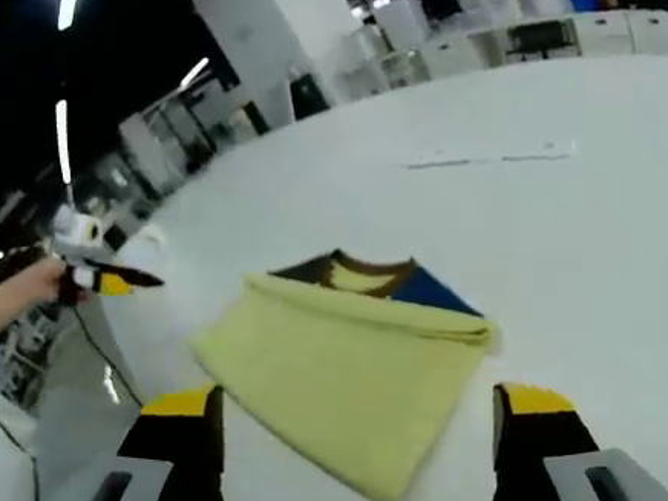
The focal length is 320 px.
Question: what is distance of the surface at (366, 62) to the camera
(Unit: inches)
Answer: About 93.9 inches.

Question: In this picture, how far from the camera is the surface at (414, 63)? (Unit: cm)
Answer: About 266.8 centimeters.

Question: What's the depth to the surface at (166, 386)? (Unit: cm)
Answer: About 42.6 centimeters.

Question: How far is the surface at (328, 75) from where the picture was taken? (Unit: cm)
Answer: About 272.1 centimeters.

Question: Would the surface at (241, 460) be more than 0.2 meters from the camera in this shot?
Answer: Yes.

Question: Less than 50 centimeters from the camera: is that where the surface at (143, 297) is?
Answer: No.

